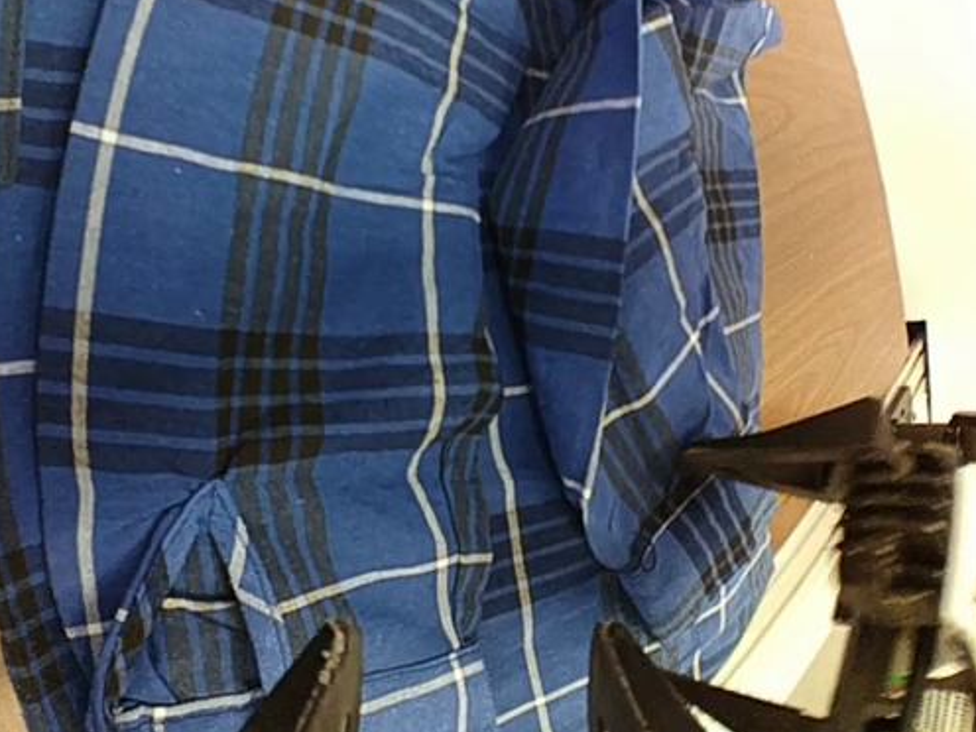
Relative to my fingers, the shirt at column 396, row 315 is on my left.
The gripper's remaining advance to be level with the shirt at column 396, row 315 is 12cm.
